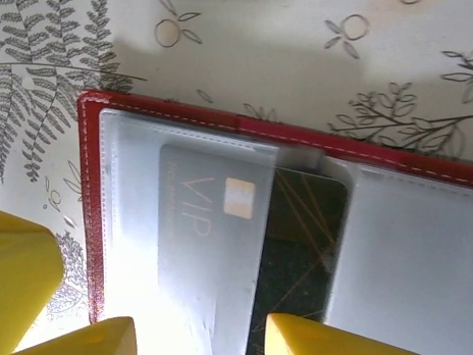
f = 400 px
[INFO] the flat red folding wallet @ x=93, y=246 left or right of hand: left
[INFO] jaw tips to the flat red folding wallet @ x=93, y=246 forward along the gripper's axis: 2.7 inches
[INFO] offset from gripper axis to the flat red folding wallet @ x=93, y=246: left by 1.7 inches / down by 0.8 inches
